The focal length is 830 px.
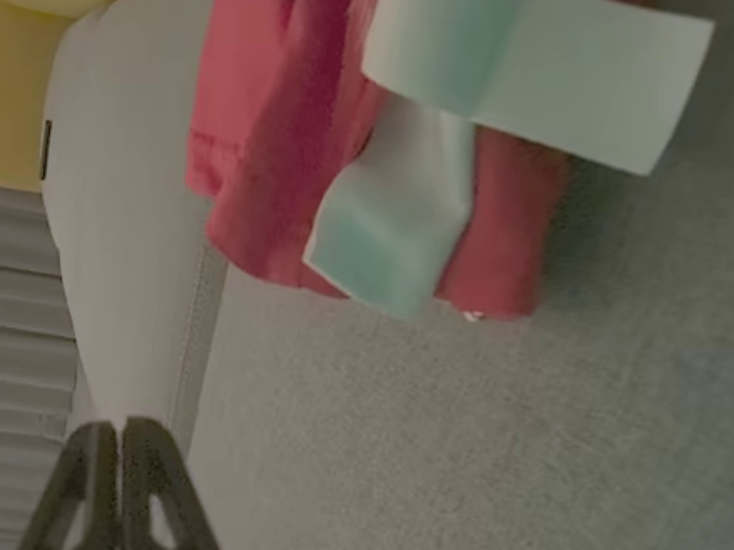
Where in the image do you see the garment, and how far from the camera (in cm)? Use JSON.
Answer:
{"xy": [308, 45], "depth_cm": 18.0}

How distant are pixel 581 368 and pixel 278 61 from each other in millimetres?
91

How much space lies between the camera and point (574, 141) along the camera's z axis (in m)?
0.16

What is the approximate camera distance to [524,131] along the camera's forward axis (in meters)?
0.17

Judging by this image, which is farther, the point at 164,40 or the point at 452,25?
the point at 164,40

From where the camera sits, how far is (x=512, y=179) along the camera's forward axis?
0.17 meters

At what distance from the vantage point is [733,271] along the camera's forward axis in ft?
0.53

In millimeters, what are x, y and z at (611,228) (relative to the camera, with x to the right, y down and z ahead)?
(46, -8, 185)

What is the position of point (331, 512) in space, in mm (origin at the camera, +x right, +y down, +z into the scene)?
(-10, 72, 255)

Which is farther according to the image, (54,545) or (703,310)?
(703,310)

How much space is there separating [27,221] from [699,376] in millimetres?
3810

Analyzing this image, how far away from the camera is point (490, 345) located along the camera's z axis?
8.18 inches

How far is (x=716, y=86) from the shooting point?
6.72 inches

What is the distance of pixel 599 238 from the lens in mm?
187

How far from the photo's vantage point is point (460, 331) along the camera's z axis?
21.9cm

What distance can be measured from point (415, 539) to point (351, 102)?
0.11 metres

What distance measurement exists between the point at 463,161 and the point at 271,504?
16.8cm
